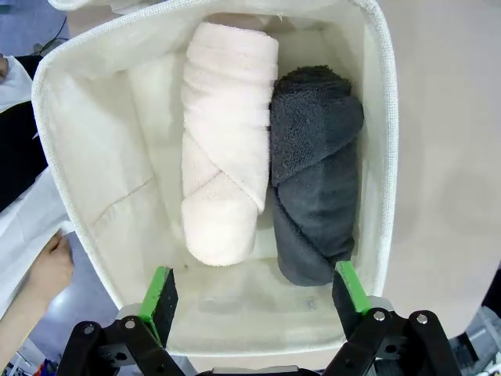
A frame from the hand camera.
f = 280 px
need width of the grey towel at pixel 317,117
7.2 cm
How much jaw opening does the white towel at pixel 230,72 require?
7.3 cm
I'm wondering how far the grey towel at pixel 317,117 is from the white towel at pixel 230,72.
7.5 cm
Camera-to-grey towel at pixel 317,117 range?
20.1 cm
